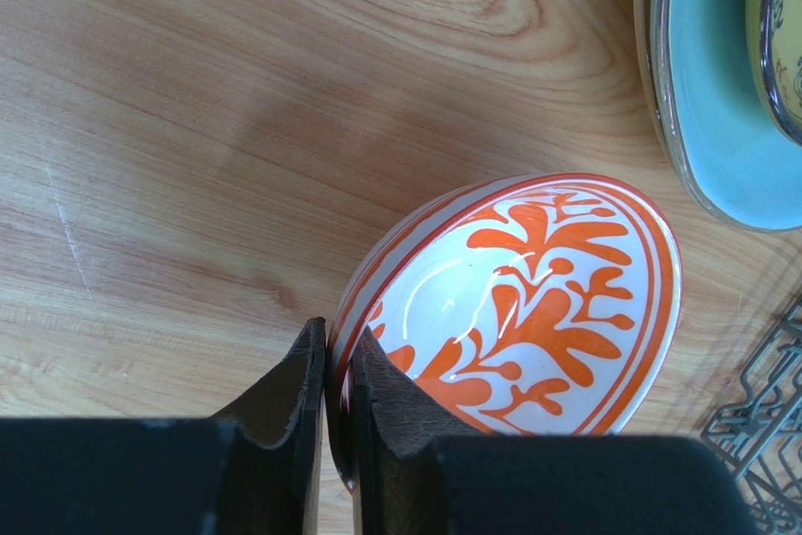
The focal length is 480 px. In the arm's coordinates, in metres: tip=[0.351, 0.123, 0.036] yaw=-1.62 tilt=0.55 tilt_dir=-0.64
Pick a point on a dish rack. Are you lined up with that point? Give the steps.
Dish rack: pixel (754, 433)
Where the gripper would land: (314, 294)
Offset right in the picture ≈ 0.301 m
Offset up in the picture ≈ -0.147 m
Picture right, in the arm's axes = (cos(yaw), sin(yaw)) = (cos(-1.62), sin(-1.62)) = (-0.049, -0.999)
Picture up, in the arm's axes = (-sin(yaw), cos(yaw)) = (0.999, -0.049)
Move = offset right × picture right + offset up × picture up = 0.301 × (-0.049, -0.999) + (-0.147) × (0.999, -0.049) = (-0.162, -0.293) m
Target = tip + move = (0.351, 0.123) + (-0.162, -0.293) = (0.189, -0.170) m
Length of the move = √((-0.162)² + (-0.293)²) = 0.335 m
Lined up (within 0.02 m)? 0.335 ≥ 0.02, so no
